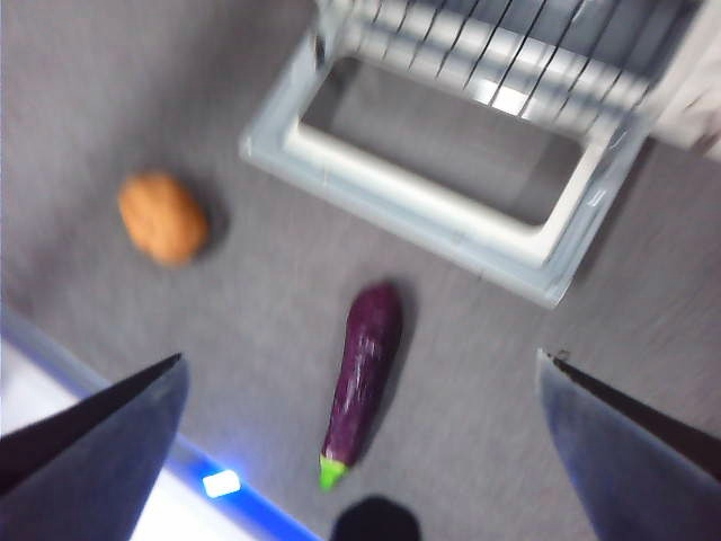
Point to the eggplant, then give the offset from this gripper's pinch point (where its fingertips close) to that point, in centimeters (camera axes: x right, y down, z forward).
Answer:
(361, 382), offset (-0.7, 6.2, 25.9)

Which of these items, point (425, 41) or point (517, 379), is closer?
point (517, 379)

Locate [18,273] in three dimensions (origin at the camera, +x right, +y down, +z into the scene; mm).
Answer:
(-355, 4, 516)

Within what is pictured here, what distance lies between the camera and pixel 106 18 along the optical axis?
0.55 metres

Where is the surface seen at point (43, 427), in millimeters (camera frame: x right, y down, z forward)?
(-57, 28, 88)

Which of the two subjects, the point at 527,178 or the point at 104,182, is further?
the point at 104,182

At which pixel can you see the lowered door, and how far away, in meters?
[451, 169], 0.443 meters

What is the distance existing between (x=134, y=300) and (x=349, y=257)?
0.21m

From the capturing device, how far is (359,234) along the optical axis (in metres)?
0.45

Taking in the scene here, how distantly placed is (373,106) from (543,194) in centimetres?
17.3

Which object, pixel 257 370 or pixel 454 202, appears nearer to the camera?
pixel 454 202

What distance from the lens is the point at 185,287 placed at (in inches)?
18.65

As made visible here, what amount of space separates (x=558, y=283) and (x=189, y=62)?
0.42 m

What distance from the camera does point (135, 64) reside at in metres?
0.53

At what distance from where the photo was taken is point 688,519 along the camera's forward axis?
0.262ft

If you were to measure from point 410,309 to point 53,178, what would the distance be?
395mm

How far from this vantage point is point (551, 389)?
4.79 inches

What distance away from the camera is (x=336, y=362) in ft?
1.42

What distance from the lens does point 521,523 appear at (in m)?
0.38
